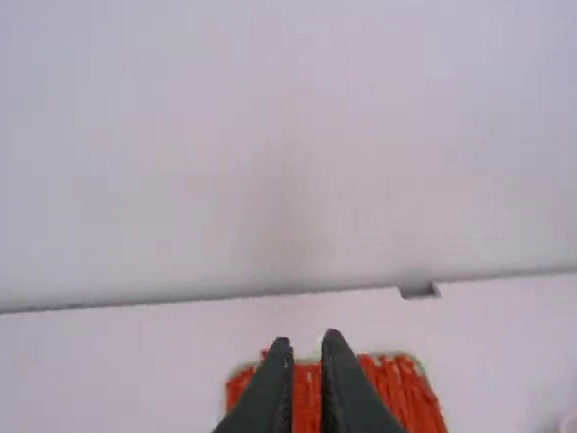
**Question:** Can you tell if the surface at (155, 250) is more than 0.3 meters away from the camera? True or false?
**Answer:** true

**Question:** Quick one: depth of the surface at (179, 429)? Use m.
**Answer:** 0.472 meters

**Question:** which one is more distant the surface at (52, 10) or the surface at (1, 335)
**Answer:** the surface at (1, 335)

